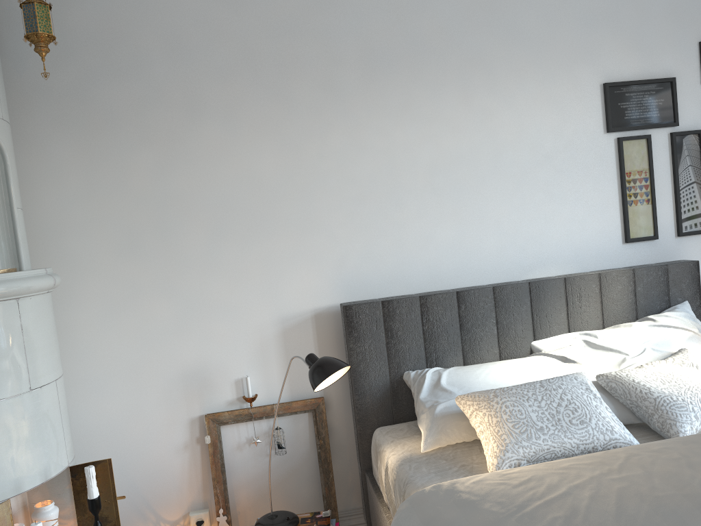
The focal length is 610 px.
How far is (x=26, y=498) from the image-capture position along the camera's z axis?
225 centimetres

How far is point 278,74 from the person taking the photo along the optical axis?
2647 millimetres

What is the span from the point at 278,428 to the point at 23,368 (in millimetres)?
1083

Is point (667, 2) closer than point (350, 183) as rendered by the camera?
No

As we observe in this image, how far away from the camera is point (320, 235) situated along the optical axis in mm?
2712

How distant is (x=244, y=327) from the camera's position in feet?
8.81

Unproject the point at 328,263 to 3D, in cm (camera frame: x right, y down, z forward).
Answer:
(-10, -5, 272)

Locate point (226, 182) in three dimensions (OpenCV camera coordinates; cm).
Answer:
(-54, -40, 264)

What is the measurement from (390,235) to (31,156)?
156 cm

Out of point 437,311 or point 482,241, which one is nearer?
point 437,311

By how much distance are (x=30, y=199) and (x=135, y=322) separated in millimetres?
665

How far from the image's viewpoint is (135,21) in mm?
2549

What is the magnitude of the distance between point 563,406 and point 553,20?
5.91ft

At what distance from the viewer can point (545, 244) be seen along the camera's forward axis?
9.41ft

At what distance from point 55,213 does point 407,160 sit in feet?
5.03

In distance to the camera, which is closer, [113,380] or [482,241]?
[113,380]

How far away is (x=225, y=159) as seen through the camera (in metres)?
2.63

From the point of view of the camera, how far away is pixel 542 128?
2836 mm

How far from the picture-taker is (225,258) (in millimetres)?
2656

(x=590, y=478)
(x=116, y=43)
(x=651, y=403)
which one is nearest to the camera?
(x=590, y=478)

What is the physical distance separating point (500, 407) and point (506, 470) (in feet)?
0.80

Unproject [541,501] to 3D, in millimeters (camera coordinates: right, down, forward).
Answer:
(511, 606, 1623)

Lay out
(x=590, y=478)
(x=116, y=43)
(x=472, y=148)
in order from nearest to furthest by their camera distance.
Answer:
1. (x=590, y=478)
2. (x=116, y=43)
3. (x=472, y=148)
